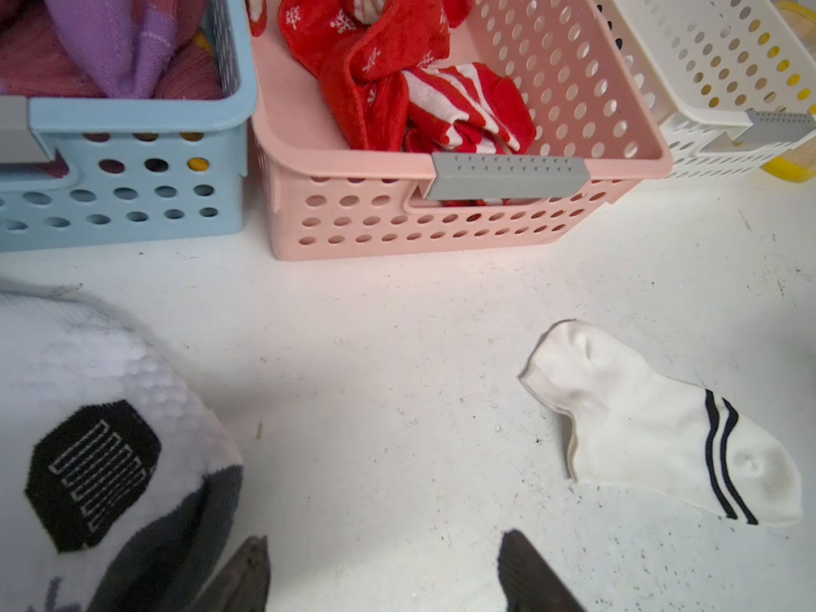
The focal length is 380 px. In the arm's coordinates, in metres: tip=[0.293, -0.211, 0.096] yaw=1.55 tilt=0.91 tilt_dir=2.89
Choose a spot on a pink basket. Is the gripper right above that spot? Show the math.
Pink basket: pixel (350, 206)
Where the gripper would land: (325, 532)
Gap right in the image ≈ -0.005 m (measured in the arm's xy plane; from this camera angle, the point appears right of the landing spot)
Gap up in the image ≈ 0.125 m
Image right, in the arm's axes = (cos(yaw), sin(yaw)) = (cos(1.55), sin(1.55)) = (0.021, 1.000)
Image up, in the arm's axes = (-sin(yaw), cos(yaw)) = (-1.000, 0.021)
Move = gap right × image right + gap up × image up = -0.005 × (0.021, 1.000) + 0.125 × (-1.000, 0.021) = (-0.125, -0.002) m
New position = tip + move = (0.293, -0.211) + (-0.125, -0.002) = (0.168, -0.213) m
Length of the move = √((-0.125)² + (-0.002)²) = 0.125 m
Lined up (within 0.02 m)? 0.125 ≥ 0.02, so no
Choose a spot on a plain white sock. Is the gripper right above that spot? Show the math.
Plain white sock: pixel (660, 435)
Where the gripper would land: (325, 532)
Gap right in the image ≈ 0.209 m
Gap up in the image ≈ 0.049 m
Image right, in the arm's axes = (cos(yaw), sin(yaw)) = (cos(1.55), sin(1.55)) = (0.021, 1.000)
Image up, in the arm's axes = (-sin(yaw), cos(yaw)) = (-1.000, 0.021)
Move = gap right × image right + gap up × image up = 0.209 × (0.021, 1.000) + 0.049 × (-1.000, 0.021) = (-0.045, 0.210) m
New position = tip + move = (0.293, -0.211) + (-0.045, 0.210) = (0.248, -0.001) m
Length of the move = √((-0.045)² + 0.210²) = 0.215 m
Lined up (within 0.02 m)? 0.215 ≥ 0.02, so no
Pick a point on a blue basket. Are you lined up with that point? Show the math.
Blue basket: pixel (153, 157)
Where the gripper would land: (325, 532)
Gap right in the image ≈ -0.081 m
Gap up in the image ≈ 0.120 m
Image right, in the arm's axes = (cos(yaw), sin(yaw)) = (cos(1.55), sin(1.55)) = (0.021, 1.000)
Image up, in the arm's axes = (-sin(yaw), cos(yaw)) = (-1.000, 0.021)
Move = gap right × image right + gap up × image up = -0.081 × (0.021, 1.000) + 0.120 × (-1.000, 0.021) = (-0.122, -0.078) m
New position = tip + move = (0.293, -0.211) + (-0.122, -0.078) = (0.171, -0.289) m
Length of the move = √((-0.122)² + (-0.078)²) = 0.145 m
Lined up (within 0.02 m)? 0.145 ≥ 0.02, so no
